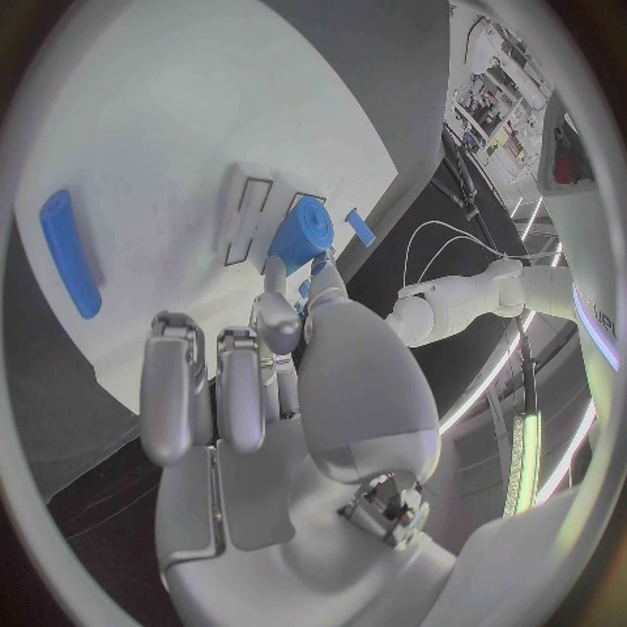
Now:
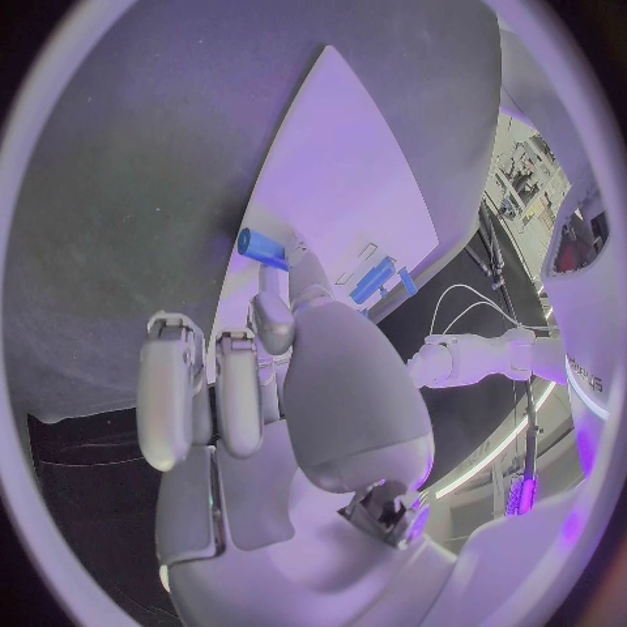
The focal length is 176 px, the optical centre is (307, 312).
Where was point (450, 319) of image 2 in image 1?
[424, 263]
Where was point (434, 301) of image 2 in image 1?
[403, 244]
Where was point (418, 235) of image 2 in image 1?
[361, 161]
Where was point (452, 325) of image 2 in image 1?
[427, 270]
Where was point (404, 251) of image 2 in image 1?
[343, 188]
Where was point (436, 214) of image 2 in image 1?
[383, 127]
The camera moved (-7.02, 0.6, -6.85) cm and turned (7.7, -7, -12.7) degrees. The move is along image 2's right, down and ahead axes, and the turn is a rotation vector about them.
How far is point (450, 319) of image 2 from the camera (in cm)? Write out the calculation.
Match in image 1: (424, 263)
Lens distortion: too large to triangulate
Depth by eye ≈ 62.3 cm
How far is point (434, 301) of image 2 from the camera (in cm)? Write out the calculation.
Match in image 1: (403, 244)
Lens distortion: too large to triangulate
Depth by eye ≈ 66.6 cm
